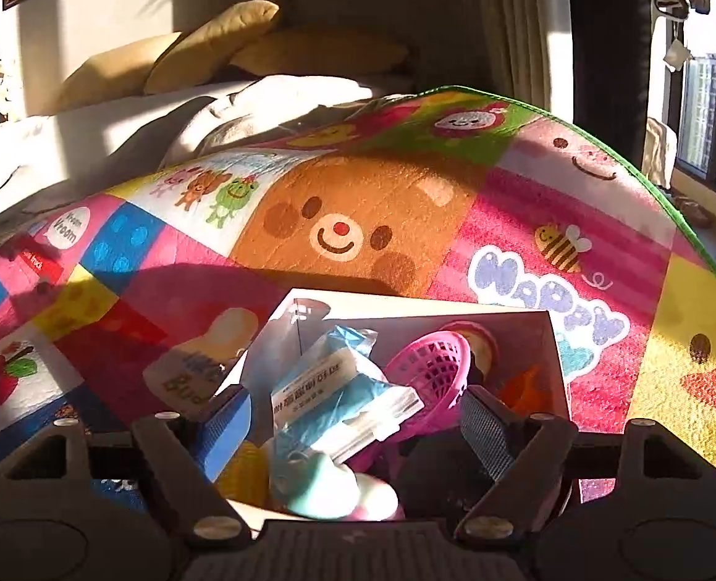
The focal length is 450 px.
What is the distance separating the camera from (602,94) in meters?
0.802

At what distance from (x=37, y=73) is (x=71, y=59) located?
0.631ft

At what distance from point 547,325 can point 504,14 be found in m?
0.710

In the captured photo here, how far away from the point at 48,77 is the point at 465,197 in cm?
166.9

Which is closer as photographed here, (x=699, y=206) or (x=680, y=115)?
(x=699, y=206)

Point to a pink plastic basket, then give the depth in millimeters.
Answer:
[431,366], 276 millimeters

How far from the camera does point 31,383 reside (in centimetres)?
34.2

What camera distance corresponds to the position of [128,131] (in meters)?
1.099

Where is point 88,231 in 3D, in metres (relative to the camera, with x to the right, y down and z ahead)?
(-0.341, -0.073, 0.509)

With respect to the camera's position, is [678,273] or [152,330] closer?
[678,273]

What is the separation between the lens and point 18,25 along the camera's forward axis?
3.908ft

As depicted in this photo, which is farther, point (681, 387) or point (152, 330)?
point (152, 330)

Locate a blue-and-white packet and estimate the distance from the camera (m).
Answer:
(340, 391), 0.230 m

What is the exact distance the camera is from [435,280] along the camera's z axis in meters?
0.391

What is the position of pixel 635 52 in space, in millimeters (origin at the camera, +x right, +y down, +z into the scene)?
(598, -506, 759)

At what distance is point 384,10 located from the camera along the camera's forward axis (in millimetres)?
1028

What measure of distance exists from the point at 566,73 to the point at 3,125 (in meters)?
1.763

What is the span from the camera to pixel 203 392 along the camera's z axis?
35.1cm

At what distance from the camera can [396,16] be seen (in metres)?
1.024
